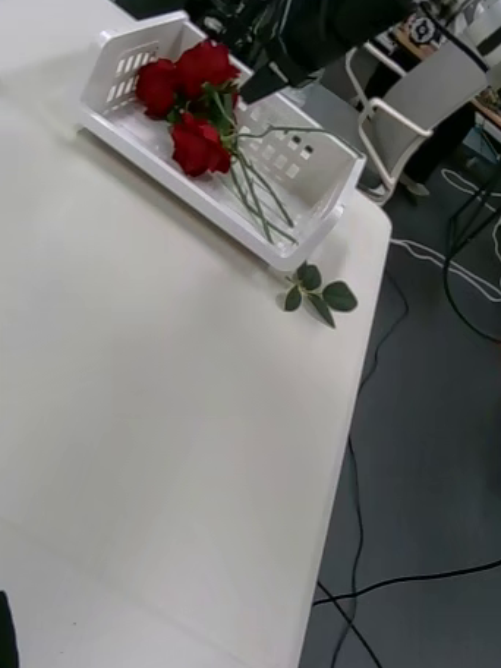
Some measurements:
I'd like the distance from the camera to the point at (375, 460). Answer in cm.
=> Maybe 188.0 cm.
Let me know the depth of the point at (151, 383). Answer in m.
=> Around 0.557 m.
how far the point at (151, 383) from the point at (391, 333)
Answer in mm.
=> I'd say 1967 mm.
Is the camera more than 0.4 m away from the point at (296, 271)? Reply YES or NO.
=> YES
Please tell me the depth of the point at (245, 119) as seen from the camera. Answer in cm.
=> The depth is 91.0 cm.
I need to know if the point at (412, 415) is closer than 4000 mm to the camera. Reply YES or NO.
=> YES
